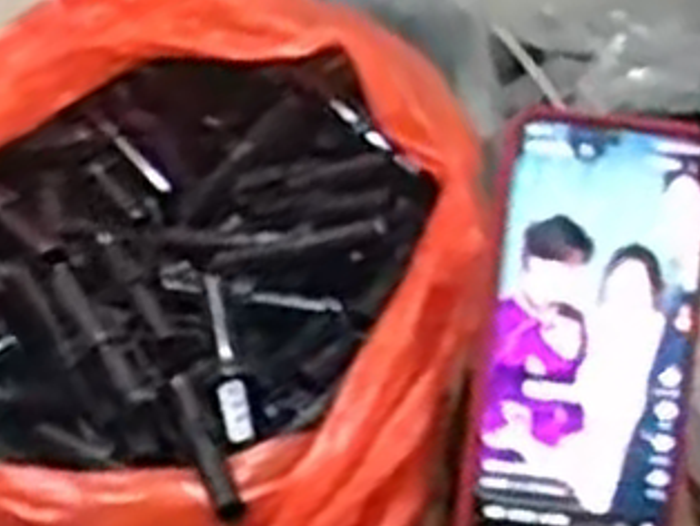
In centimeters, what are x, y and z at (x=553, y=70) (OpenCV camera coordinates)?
(11.5, -10.9, 89.1)

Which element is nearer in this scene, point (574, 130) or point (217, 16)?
point (574, 130)

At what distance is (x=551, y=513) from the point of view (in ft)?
1.905

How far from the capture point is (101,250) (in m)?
0.644

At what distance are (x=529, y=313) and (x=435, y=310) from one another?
34mm

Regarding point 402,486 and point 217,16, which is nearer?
point 402,486

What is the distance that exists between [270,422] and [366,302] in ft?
0.202

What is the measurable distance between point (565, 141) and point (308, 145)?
132mm

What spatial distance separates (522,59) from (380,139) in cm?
21.4

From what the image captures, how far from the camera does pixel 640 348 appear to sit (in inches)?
22.86

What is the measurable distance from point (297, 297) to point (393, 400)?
0.070 metres

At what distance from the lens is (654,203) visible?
1.903 feet

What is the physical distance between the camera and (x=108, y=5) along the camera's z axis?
0.648m

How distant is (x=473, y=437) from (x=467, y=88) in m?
0.292

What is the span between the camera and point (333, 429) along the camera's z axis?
1.844ft

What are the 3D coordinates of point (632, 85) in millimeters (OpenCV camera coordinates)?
(154, -97, 865)

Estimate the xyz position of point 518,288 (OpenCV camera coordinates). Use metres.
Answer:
(0.061, 0.009, 0.578)

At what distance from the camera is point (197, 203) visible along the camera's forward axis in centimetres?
69.3

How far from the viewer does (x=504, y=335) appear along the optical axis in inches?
22.64

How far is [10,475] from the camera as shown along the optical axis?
22.32 inches

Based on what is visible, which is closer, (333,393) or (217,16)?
(333,393)
